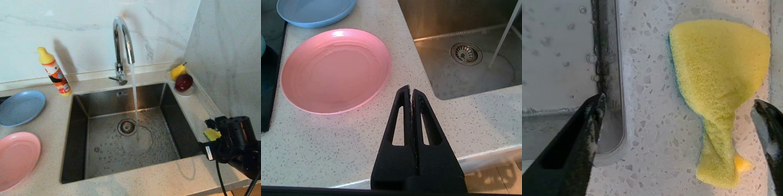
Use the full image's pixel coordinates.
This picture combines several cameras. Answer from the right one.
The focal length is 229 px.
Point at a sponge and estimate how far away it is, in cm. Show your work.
Location: (720, 81)
Opposite edges: (717, 19), (738, 182)
Span in pixels = sqrt((738 - 717)^2 + (182 - 19)^2) = 164 px
Real span ≈ 10.5 cm
Depth = focal length * real span / span in pixels = 229 * 10.5 / 164 = 14.7 cm
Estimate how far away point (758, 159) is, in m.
0.16
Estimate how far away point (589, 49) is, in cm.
33.6
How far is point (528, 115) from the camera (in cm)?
32.3
